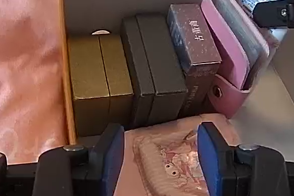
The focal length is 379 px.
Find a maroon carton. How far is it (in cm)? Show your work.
Position in the image: (194, 39)
Opposite edges: (188, 3), (202, 102)
Size in the image = sqrt((202 - 188)^2 + (102 - 3)^2) = 100 px
Real size: about 7.5 cm
Distance = focal length * real size / size in the image = 379 * 7.5 / 100 = 28.4 cm
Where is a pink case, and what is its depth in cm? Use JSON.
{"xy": [235, 44], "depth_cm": 25.3}
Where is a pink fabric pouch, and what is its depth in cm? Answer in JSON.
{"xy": [166, 175], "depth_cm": 23.9}
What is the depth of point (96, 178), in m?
0.096
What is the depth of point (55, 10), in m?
0.317
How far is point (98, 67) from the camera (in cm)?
26.6
